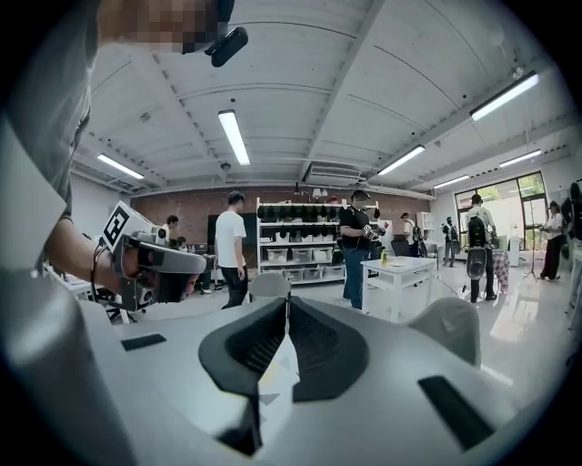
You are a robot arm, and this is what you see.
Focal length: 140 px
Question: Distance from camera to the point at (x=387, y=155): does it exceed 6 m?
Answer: No

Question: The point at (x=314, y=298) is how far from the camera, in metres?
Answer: 2.354 m

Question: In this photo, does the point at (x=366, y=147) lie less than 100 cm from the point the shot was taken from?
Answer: No

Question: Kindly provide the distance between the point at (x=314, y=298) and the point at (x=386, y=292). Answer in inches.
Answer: 59.0 in

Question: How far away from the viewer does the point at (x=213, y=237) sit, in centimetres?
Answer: 301.1 cm

